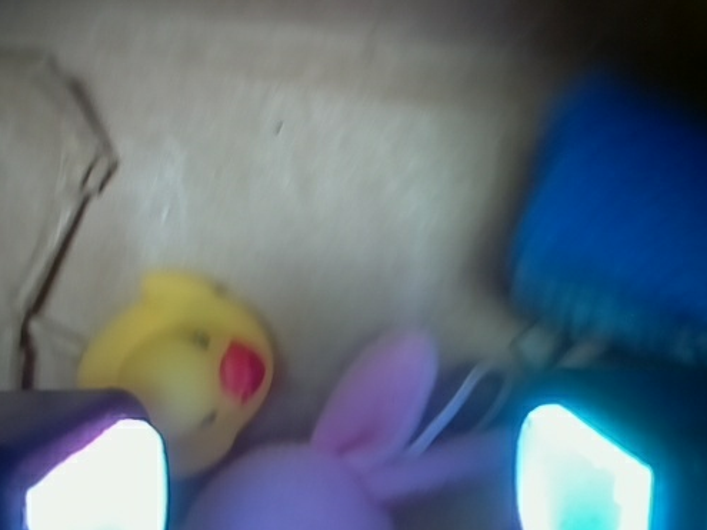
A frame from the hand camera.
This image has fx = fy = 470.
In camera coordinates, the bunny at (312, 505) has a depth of 74 mm.
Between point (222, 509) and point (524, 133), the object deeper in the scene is point (524, 133).
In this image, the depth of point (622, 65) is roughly 92 mm.
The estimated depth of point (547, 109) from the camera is 95 mm.
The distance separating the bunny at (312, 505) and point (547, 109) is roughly 86 mm.
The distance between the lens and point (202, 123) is 92 mm.
